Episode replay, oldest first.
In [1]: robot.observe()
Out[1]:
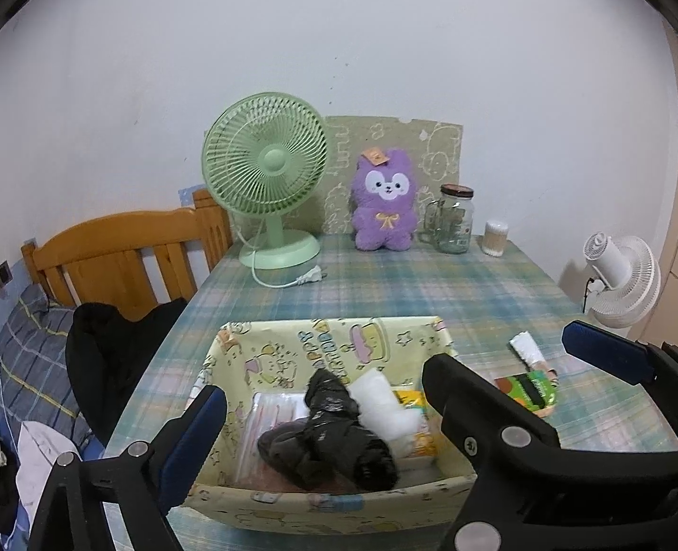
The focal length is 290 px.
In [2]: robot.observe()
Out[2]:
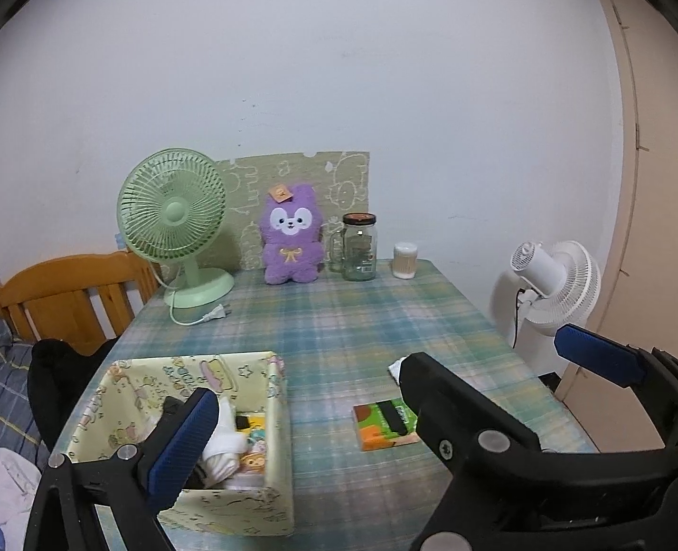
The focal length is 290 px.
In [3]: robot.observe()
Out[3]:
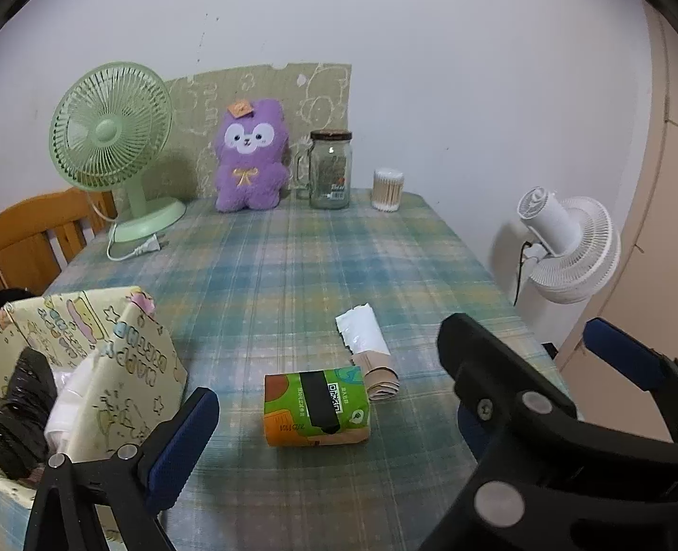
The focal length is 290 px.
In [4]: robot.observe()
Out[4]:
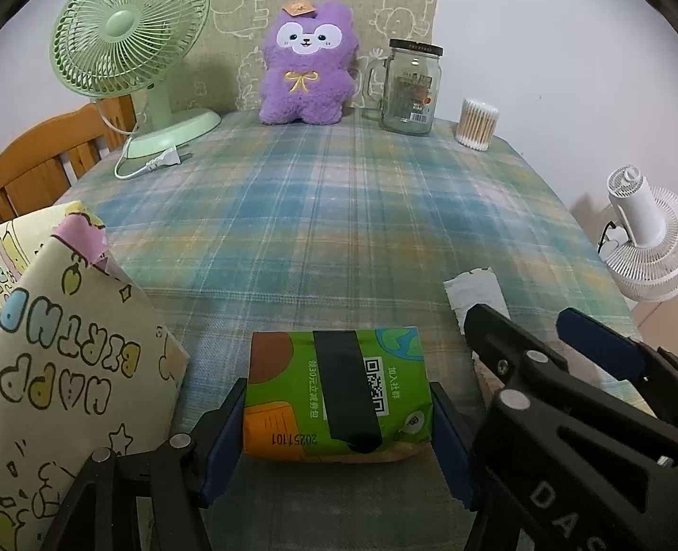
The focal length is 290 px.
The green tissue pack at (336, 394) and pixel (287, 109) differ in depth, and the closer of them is the green tissue pack at (336, 394).
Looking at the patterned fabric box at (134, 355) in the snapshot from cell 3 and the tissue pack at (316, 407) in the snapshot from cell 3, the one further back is the tissue pack.
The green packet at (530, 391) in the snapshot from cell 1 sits 0.245 meters from the camera.
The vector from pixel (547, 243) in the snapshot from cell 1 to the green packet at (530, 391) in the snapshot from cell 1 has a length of 0.666 meters.
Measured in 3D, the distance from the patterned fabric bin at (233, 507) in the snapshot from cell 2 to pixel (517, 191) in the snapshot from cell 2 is 0.954 meters.
